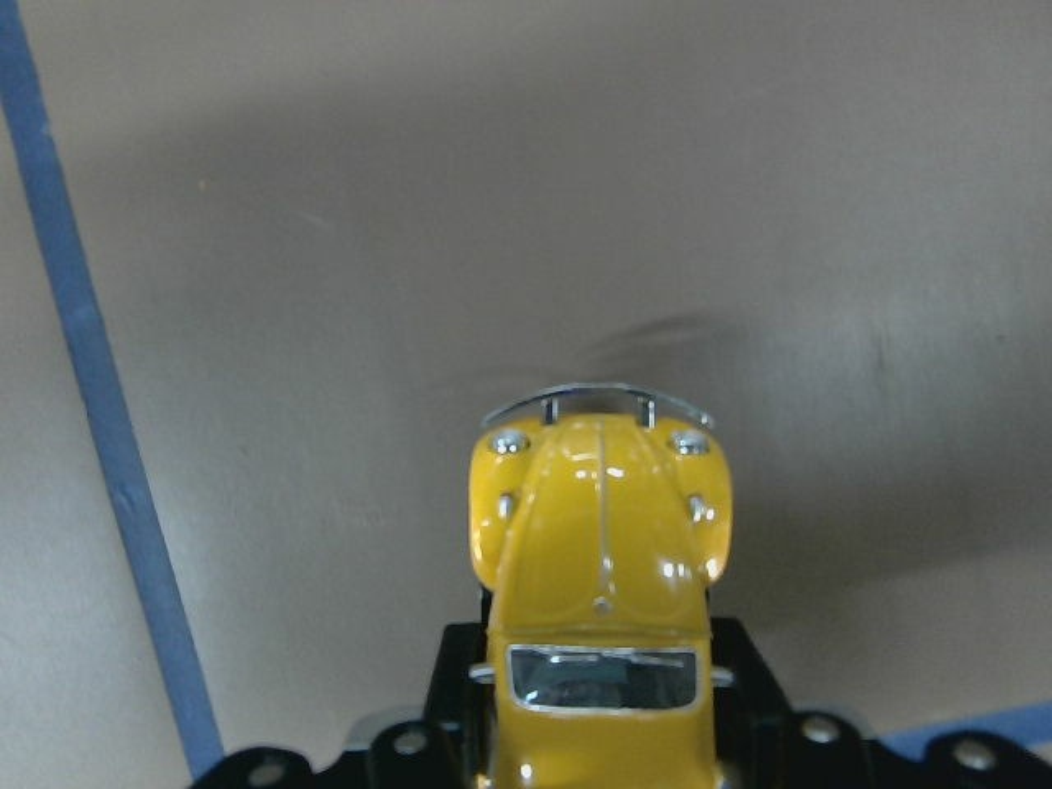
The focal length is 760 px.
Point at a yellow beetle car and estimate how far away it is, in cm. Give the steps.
Pixel: (600, 492)
Endpoints: (484, 586), (707, 586)
Apparent size = 707 - 484 = 223 px
Real size ≈ 4.0 cm
Distance = focal length · real size / apparent size = 760 · 4.0 / 223 = 13.6 cm
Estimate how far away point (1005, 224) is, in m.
0.168
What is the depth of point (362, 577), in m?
0.182
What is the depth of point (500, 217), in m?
0.173
